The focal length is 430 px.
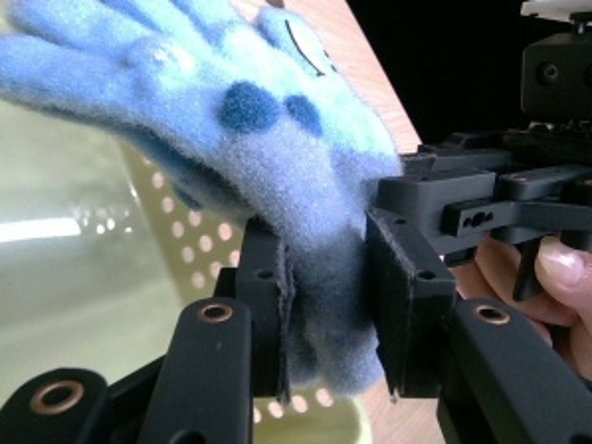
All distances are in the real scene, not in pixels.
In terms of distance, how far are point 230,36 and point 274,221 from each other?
0.153 ft

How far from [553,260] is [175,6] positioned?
14.3cm

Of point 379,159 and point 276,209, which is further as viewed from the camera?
point 379,159

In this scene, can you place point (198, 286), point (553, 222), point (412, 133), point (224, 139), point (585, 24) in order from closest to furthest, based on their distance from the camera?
point (224, 139) < point (553, 222) < point (585, 24) < point (198, 286) < point (412, 133)

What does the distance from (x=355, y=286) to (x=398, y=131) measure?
0.58m

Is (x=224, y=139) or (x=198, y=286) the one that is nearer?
(x=224, y=139)

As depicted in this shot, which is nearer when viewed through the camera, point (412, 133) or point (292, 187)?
point (292, 187)

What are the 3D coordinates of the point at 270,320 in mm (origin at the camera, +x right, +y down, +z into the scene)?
(-4, 15, 66)

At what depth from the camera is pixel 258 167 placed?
0.08 m

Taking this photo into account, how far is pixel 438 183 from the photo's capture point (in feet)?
0.40

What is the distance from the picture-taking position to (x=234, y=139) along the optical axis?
0.265ft

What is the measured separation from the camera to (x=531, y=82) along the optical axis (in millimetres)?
190

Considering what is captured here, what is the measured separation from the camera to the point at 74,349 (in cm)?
19.9

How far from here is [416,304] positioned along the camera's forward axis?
66 millimetres

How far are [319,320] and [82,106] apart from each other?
60 millimetres

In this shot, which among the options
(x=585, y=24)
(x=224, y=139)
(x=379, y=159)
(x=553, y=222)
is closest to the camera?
(x=224, y=139)

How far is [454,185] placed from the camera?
12.8 cm

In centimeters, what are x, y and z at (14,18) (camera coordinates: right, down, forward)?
(-5.6, -4.1, 8.4)

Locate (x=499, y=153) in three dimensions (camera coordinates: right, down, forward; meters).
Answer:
(0.086, -0.029, 0.181)

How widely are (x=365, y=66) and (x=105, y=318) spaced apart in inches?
21.44

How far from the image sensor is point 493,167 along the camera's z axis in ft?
0.59

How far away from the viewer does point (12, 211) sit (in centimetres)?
20.0

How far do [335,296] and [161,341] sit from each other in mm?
171
